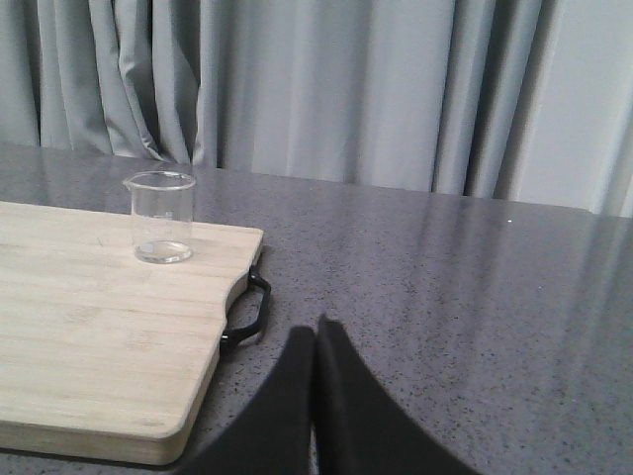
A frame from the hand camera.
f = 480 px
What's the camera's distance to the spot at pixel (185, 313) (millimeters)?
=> 304
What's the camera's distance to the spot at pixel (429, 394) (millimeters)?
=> 285
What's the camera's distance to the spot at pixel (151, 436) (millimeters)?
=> 206
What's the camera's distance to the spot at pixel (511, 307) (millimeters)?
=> 405
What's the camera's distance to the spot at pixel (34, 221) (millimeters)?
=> 430
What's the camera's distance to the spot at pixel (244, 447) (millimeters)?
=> 68
